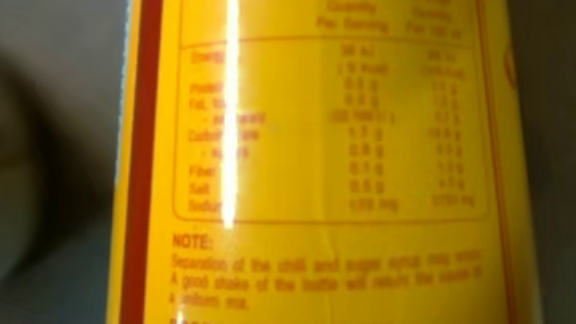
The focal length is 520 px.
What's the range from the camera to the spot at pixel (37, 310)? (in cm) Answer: 13.9 cm
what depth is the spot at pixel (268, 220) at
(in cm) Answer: 4.8 cm
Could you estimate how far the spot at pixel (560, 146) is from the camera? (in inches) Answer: 3.4 in
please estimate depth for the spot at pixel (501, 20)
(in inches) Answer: 2.3 in
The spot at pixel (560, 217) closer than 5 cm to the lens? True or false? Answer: false
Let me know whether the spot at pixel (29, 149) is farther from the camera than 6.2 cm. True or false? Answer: true
